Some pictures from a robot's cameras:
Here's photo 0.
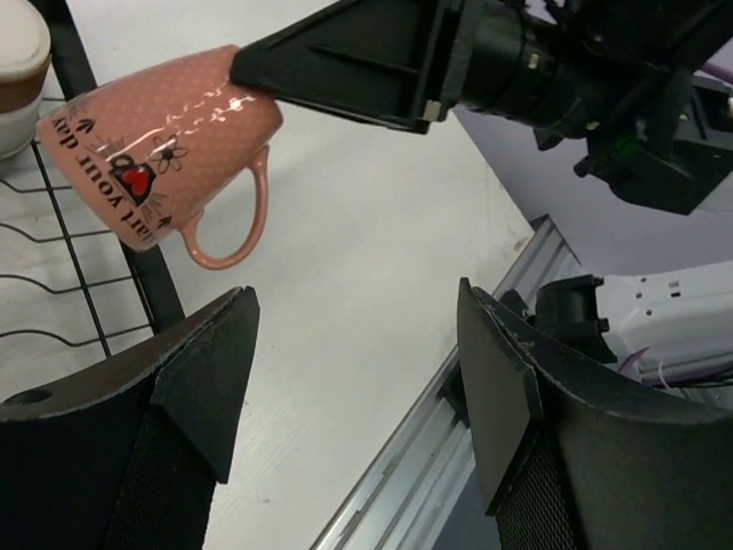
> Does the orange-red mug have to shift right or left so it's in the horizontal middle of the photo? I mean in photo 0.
Right
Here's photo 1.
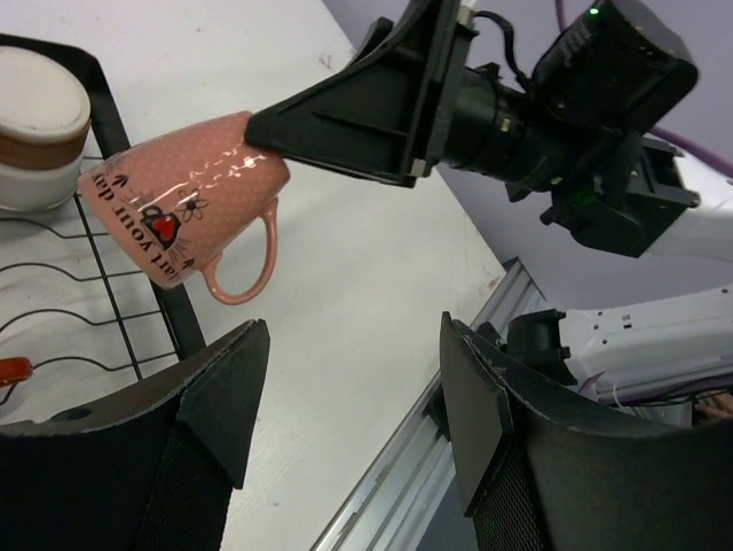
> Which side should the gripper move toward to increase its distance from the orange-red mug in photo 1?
Right
